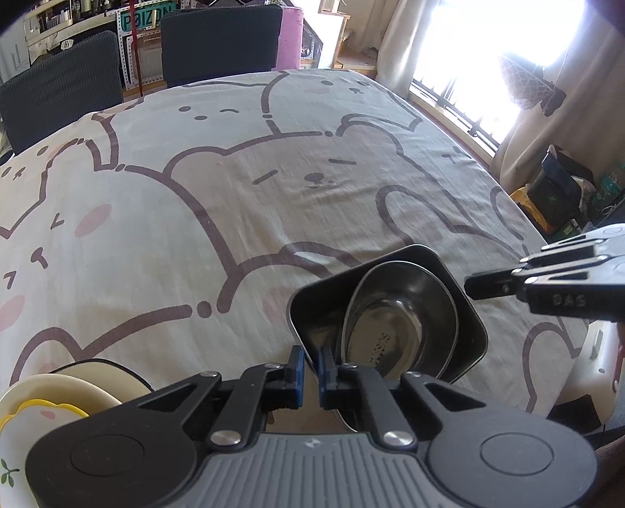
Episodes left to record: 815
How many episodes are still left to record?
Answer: 815 episodes
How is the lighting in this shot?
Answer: Bright daylight from the window at the upper right overexposes that area, while the rest is softly lit.
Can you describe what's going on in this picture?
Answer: A dark robotic gripper is held over a table covered with a cartoon-bear cloth, with a metal bowl resting in a dark rectangular tray, some dishes at the lower left and another gripper reaching in from the right.
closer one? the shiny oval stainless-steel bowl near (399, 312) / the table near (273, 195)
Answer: The shiny oval stainless-steel bowl is nearer the lens.
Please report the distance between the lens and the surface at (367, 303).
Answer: It's 20.9 cm away.
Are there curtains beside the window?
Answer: Yes, there are.
